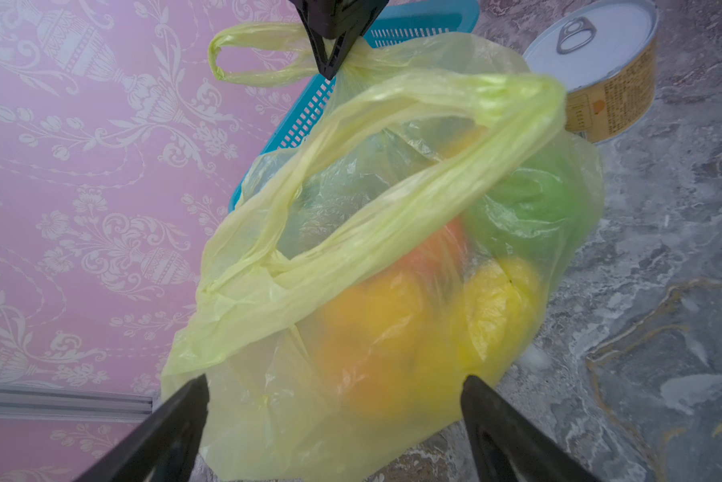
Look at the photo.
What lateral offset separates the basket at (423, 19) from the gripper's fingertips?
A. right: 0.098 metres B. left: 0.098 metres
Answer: A.
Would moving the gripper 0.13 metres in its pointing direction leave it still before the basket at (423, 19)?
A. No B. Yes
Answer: B.
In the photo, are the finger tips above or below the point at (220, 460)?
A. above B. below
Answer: A.
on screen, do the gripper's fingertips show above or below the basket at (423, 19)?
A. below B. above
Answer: A.
